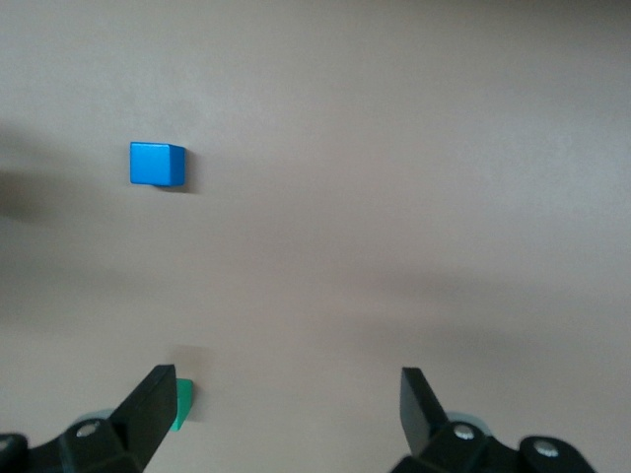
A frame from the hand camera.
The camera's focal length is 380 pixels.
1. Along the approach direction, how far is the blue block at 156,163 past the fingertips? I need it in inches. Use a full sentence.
Moving straight along its axis, the tool tip reaches the level of the blue block at 156,163 after 12.4 in.
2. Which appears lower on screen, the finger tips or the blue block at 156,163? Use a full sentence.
In the shot, the finger tips appear lower than the blue block at 156,163.
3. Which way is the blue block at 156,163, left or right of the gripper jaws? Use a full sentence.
Measured against the claw, the blue block at 156,163 lies left.
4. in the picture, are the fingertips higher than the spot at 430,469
Yes.
